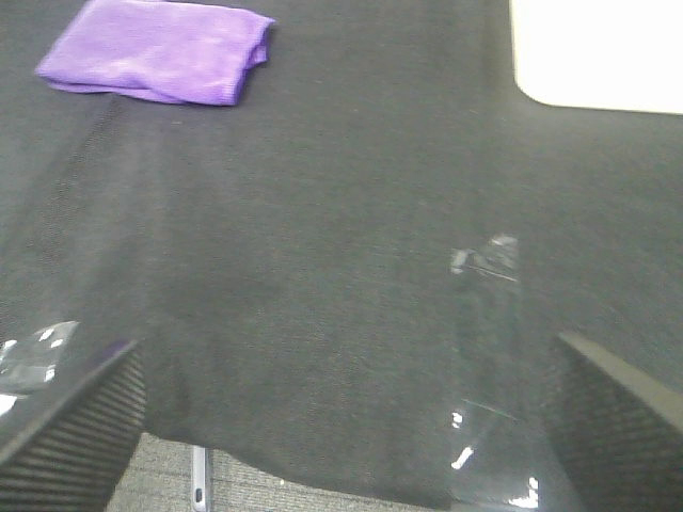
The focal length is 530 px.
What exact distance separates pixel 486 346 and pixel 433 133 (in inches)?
7.28

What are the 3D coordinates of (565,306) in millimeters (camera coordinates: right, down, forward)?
(146, 45, 352)

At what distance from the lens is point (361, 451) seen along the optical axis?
1.004 ft

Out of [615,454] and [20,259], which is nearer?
[615,454]

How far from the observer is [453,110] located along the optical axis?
45.3 cm

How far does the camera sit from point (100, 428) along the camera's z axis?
0.100m

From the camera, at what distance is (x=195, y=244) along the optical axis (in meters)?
0.388

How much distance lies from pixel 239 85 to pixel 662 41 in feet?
1.262

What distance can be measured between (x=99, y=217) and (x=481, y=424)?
12.03 inches

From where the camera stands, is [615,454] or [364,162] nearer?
[615,454]

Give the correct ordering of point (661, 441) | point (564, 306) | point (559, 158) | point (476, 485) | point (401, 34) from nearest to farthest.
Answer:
point (661, 441) < point (476, 485) < point (564, 306) < point (559, 158) < point (401, 34)

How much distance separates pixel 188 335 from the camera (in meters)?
0.348

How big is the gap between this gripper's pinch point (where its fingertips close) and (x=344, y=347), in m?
0.223

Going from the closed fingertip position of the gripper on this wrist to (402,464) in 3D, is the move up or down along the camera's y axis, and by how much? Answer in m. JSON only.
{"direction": "down", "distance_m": 0.096}

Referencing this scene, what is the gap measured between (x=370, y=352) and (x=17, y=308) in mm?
240

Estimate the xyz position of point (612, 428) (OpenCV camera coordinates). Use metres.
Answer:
(0.048, 0.034, 0.095)

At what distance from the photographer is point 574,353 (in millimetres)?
106

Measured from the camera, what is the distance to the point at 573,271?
1.200 feet

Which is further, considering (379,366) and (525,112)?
(525,112)

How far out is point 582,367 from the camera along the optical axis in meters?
0.104

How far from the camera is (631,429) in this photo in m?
0.090

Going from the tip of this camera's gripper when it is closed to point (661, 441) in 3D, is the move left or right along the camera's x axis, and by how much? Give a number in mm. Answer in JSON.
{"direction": "right", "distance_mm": 48}

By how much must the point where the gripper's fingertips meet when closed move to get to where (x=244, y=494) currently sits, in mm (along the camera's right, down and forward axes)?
(-54, 111, 177)

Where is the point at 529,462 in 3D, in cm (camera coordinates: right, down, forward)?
(10.5, 12.6, 30.1)

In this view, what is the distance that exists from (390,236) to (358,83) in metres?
0.165

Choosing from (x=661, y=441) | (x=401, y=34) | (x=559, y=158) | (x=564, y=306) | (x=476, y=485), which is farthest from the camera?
(x=401, y=34)

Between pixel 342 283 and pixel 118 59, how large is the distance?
31.0cm
